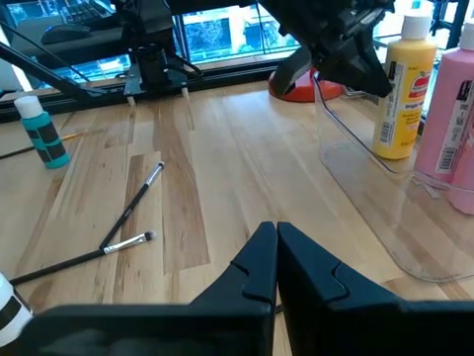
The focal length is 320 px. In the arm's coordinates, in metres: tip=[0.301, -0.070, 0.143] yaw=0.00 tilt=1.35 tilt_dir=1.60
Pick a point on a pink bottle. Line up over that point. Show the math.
Pink bottle: pixel (470, 60)
Going straight down, the gripper lands: below the image
Offset right in the image ≈ 0.183 m
Offset up in the image ≈ 0.210 m
Image right, in the arm's axes = (cos(yaw), sin(yaw)) = (cos(0.00), sin(0.00)) = (1.000, 0.000)
Image up, in the arm's axes = (-sin(yaw), cos(yaw)) = (0.000, 1.000)
Move = offset right × image right + offset up × image up = 0.183 × (1.000, 0.000) + 0.210 × (0.000, 1.000) = (0.183, 0.210) m
Goal = tip + move = (0.301, -0.070) + (0.183, 0.210) = (0.484, 0.140) m
Distance to move = √(0.183² + 0.210²) = 0.279 m
Lined up before moving (within 0.02 m)? 0.279 ≥ 0.02, so no
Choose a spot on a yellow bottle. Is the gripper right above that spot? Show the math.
Yellow bottle: pixel (411, 50)
Going straight down, the gripper lands: below the image
Offset right in the image ≈ 0.156 m
Offset up in the image ≈ 0.267 m
Image right, in the arm's axes = (cos(yaw), sin(yaw)) = (cos(0.00), sin(0.00)) = (1.000, 0.000)
Image up, in the arm's axes = (-sin(yaw), cos(yaw)) = (0.000, 1.000)
Move = offset right × image right + offset up × image up = 0.156 × (1.000, 0.000) + 0.267 × (0.000, 1.000) = (0.156, 0.267) m
Goal = tip + move = (0.301, -0.070) + (0.156, 0.267) = (0.457, 0.197) m
Distance to move = √(0.156² + 0.267²) = 0.309 m
Lined up (within 0.02 m)? 0.309 ≥ 0.02, so no
